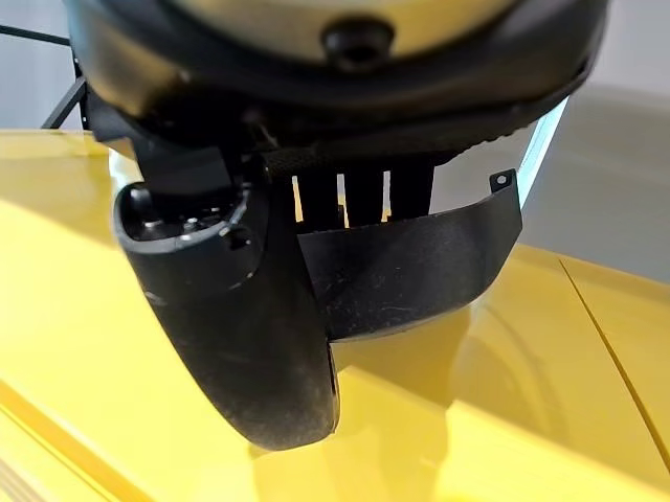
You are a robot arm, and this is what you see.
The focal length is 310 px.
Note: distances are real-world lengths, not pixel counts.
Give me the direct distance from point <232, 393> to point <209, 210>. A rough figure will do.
42 mm
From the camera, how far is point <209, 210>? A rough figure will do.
59 mm
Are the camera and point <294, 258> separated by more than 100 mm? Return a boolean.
false
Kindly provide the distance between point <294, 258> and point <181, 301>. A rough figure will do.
23 mm
